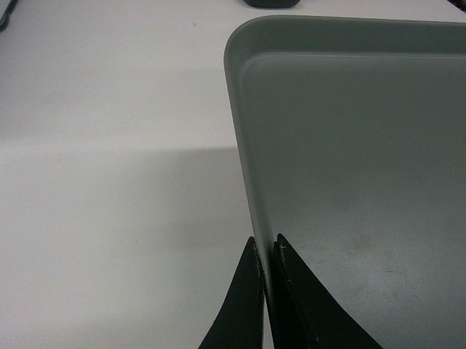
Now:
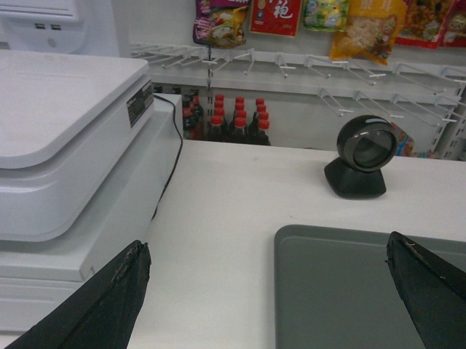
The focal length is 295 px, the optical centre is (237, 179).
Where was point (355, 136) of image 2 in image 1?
out of view
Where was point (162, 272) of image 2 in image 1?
[20, 85]
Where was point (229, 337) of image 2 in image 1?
[116, 135]
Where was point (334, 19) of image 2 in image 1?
out of view
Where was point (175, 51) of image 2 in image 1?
out of view
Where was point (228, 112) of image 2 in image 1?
out of view
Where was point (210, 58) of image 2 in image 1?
out of view
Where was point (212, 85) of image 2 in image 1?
out of view
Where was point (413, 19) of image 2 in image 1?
out of view
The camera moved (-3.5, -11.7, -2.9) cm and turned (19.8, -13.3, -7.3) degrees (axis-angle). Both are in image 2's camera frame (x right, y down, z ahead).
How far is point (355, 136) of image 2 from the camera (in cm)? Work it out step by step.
In image 1: out of view, so can't triangulate
Estimated depth ≈ 46.4 cm
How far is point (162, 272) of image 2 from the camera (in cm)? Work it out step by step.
In image 1: (20, 85)
Lens distortion: small
Corrected for the turn = (20, 85) rotated by (-19.8, 13.3, 7.3) degrees = (125, 177)
Disparity in y = 177 - 272 = -95 px
Pixels from centre = 177 - 179 = -2 px
Depth = (focal length · move down - pixels from centre · move ahead) / disparity = (295 · (-11.7) - (-2) · (-2.9)) / (-95) = (-3451.5 - 5.8) / (-95) = -3457.3 / (-95) = 36.4 cm
